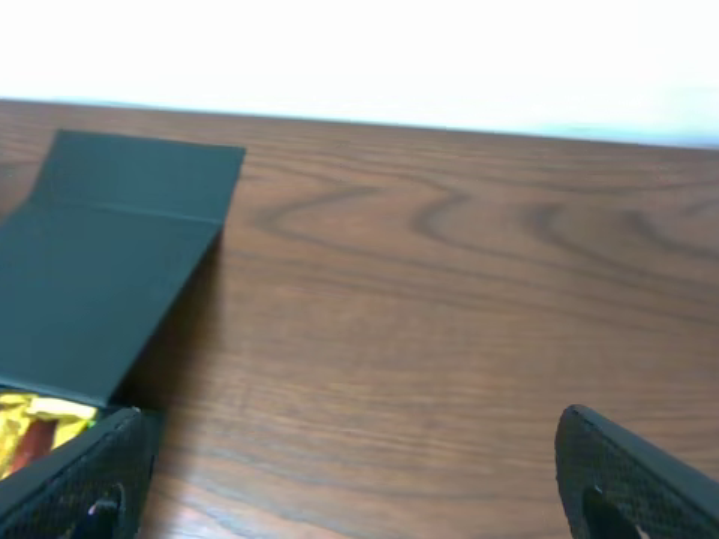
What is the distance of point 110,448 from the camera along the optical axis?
0.080 meters

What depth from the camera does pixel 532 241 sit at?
1.295ft

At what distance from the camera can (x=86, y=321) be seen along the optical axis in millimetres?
343

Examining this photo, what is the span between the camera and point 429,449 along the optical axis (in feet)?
1.144

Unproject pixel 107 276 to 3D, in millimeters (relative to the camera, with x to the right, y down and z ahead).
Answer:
(-200, 5, 378)

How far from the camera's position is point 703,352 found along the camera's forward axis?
35.5 cm

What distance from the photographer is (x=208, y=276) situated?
40.9cm

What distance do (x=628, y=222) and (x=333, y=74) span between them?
0.899ft

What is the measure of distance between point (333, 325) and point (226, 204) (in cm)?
14.9

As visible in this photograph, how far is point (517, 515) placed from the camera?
0.330 metres

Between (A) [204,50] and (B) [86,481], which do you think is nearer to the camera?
(B) [86,481]

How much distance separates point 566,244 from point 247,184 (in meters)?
0.276

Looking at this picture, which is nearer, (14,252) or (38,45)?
(14,252)

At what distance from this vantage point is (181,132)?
0.463 m

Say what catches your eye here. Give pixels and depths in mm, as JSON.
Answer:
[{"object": "white wall", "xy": [472, 60], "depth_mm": 381}, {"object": "lid", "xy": [81, 285], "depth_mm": 371}]

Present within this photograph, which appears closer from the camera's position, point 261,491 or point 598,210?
point 261,491

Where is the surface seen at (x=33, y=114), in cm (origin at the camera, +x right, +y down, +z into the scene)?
(-33.7, -16.1, 48.9)

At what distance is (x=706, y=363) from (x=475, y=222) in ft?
0.634
